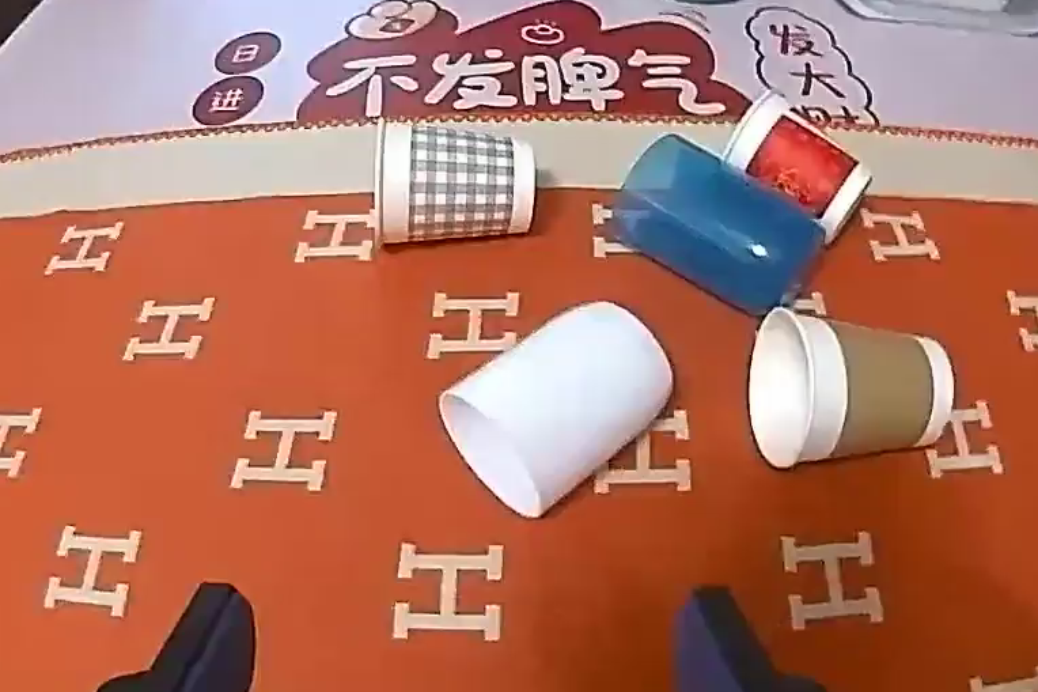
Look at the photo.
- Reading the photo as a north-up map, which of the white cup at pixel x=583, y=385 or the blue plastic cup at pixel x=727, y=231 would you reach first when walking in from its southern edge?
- the white cup
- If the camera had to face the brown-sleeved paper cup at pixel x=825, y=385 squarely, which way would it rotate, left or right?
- right
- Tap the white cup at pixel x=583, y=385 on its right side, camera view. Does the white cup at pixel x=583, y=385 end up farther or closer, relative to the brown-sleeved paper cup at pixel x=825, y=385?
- farther
